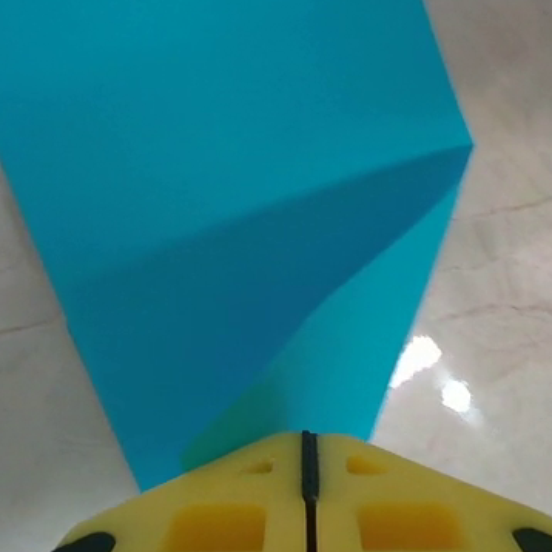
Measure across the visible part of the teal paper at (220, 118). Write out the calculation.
Physical size ≈ 9.5 cm
Opposite edges: (13, 186), (435, 48)
Size in the image = √((435 - 13)² + (186 - 48)²) = 444 px
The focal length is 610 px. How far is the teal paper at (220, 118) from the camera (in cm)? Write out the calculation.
Depth = focal length · physical size / size in the image = 610 · 9.5 / 444 = 13.1 cm
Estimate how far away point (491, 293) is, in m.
0.148
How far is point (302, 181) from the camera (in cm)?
13.0
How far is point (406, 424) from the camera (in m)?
0.140
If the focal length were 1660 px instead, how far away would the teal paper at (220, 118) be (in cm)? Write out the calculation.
Depth = focal length · physical size / size in the image = 1660 · 9.5 / 444 = 35.5 cm
